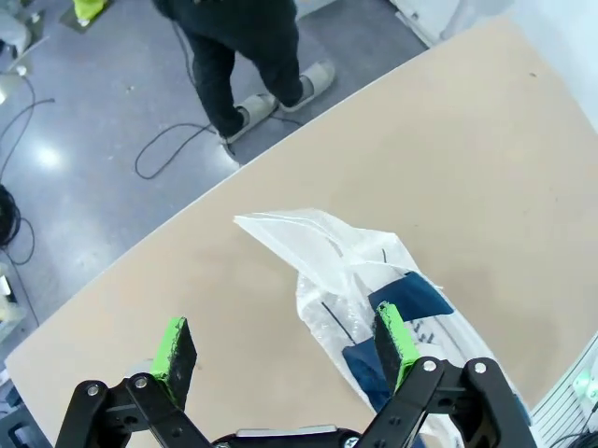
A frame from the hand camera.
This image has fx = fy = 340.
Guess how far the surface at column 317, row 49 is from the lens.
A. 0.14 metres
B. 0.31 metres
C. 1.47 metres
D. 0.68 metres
C
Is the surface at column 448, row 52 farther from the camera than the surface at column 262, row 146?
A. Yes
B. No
B
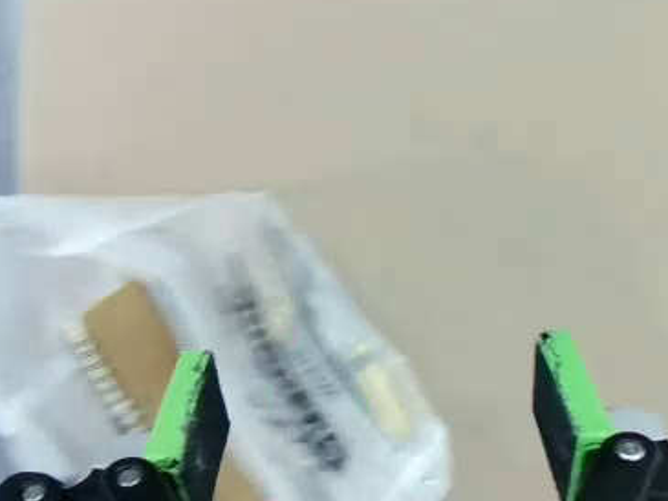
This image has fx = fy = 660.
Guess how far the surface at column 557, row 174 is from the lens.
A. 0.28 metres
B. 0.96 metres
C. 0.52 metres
C
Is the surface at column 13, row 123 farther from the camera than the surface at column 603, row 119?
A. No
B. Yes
B
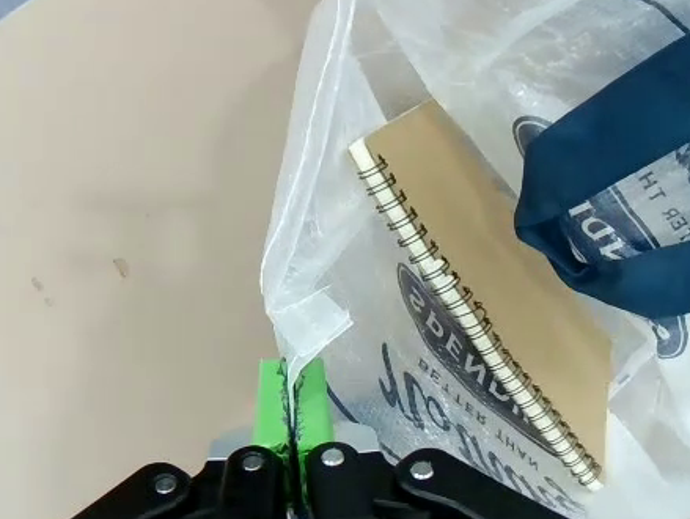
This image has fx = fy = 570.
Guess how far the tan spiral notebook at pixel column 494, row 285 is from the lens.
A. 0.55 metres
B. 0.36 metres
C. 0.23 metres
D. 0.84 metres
C
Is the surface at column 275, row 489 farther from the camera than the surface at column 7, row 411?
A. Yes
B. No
B
